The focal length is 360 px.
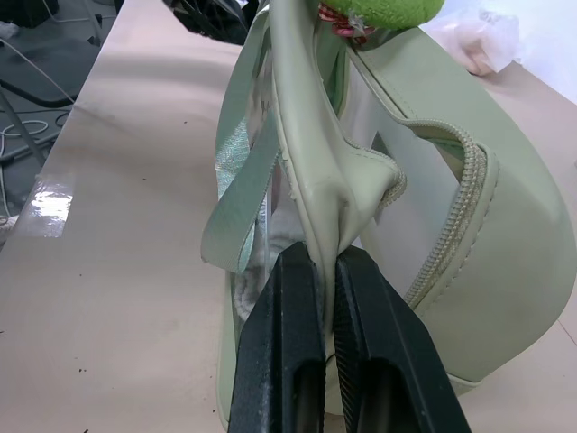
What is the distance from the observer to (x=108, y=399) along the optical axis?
6.71 inches

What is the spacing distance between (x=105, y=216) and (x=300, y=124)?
208mm

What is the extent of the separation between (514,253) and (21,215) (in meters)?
0.28

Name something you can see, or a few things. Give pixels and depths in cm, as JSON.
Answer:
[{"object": "zipper", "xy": [455, 216], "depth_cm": 8.3}]

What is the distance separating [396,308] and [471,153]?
0.04m

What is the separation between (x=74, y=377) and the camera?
0.17m

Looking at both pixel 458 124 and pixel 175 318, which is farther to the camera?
pixel 175 318

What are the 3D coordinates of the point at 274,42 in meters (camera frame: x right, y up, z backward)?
(-0.003, 0.054, -0.110)

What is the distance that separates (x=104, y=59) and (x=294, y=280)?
0.46 metres

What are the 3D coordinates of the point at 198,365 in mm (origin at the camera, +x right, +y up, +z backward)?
(-46, -80, -189)

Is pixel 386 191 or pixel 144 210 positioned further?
pixel 144 210

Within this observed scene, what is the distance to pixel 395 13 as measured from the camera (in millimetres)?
143

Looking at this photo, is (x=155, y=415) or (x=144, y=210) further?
(x=144, y=210)

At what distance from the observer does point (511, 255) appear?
8.6 cm

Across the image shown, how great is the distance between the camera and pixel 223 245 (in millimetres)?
150

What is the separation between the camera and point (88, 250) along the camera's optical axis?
22.8 cm

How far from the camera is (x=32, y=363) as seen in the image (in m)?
0.17

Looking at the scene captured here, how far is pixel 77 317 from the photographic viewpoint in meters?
0.20
